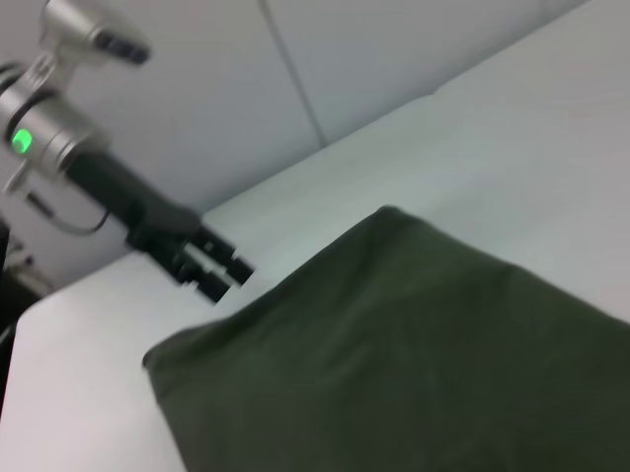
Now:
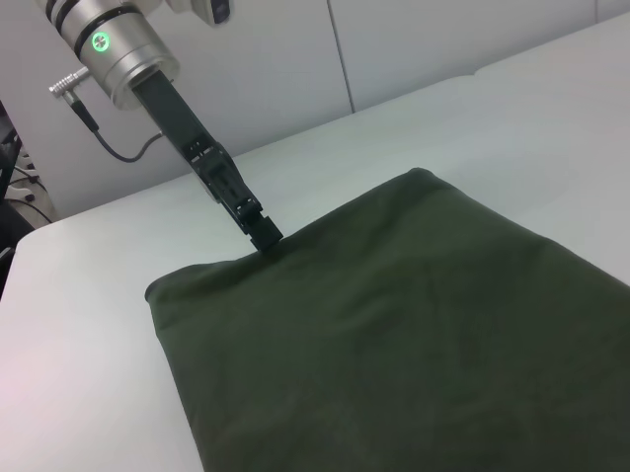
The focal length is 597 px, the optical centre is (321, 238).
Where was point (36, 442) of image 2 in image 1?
out of view
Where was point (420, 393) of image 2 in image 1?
[406, 438]
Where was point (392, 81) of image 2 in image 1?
[357, 112]
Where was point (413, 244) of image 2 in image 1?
[389, 283]
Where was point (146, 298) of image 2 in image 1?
[144, 367]
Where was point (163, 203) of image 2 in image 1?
[151, 263]
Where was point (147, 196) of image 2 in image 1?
[135, 258]
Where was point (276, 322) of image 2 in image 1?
[268, 379]
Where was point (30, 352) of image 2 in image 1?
[39, 434]
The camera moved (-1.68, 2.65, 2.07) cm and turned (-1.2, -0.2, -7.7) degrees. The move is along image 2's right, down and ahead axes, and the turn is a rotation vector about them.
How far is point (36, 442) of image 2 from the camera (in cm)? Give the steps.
In image 1: out of view, so can't triangulate
Depth ≈ 34.9 cm
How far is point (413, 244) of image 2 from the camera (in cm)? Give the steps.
In image 1: (389, 283)
Lens distortion: small
Corrected for the turn = (389, 283) rotated by (1.2, 0.2, 7.7) degrees = (385, 279)
Disparity in y = 279 - 244 = 35 px
Pixels from centre = 279 - 238 = 41 px
Depth = (focal length · move down - pixels from centre · move ahead) / disparity = (597 · 2.65 - 41 · 2.07) / 35 = (1582.05 - 84.87) / 35 = 1497.18 / 35 = 42.8 cm
